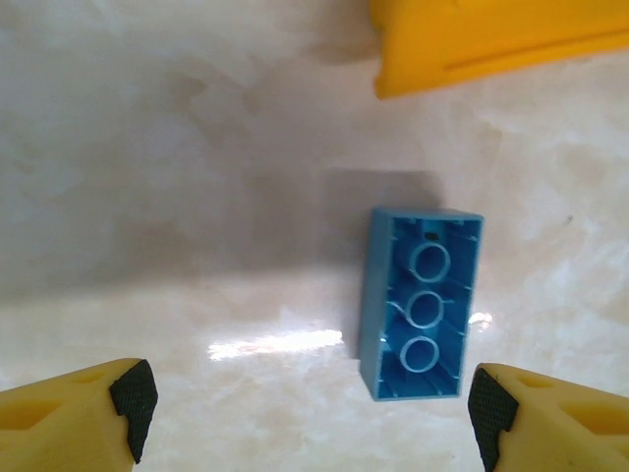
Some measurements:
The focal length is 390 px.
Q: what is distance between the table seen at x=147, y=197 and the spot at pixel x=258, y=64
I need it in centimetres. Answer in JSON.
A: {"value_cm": 5.7}
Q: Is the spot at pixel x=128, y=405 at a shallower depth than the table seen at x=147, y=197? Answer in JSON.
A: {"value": true}
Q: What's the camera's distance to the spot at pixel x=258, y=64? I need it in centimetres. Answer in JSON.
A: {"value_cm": 12.6}
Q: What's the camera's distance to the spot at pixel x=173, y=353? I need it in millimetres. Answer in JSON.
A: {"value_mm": 140}
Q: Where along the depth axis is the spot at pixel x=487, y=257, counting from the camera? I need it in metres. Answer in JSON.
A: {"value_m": 0.151}
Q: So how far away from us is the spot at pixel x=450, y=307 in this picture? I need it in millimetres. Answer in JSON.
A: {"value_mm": 133}
